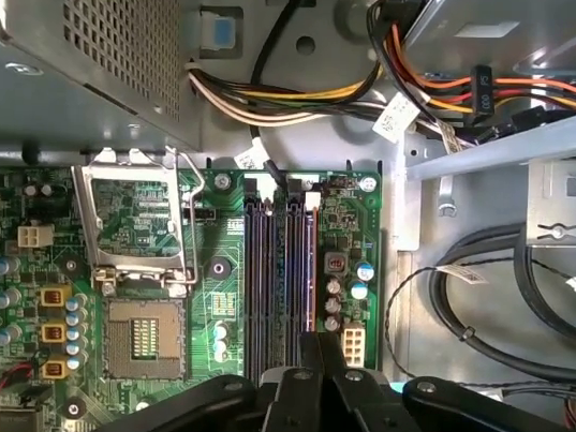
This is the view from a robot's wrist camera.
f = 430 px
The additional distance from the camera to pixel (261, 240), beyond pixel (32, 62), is 12.8 centimeters.
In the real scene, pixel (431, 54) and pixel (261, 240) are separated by 11.2 centimeters, point to point.
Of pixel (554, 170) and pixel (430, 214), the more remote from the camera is pixel (430, 214).
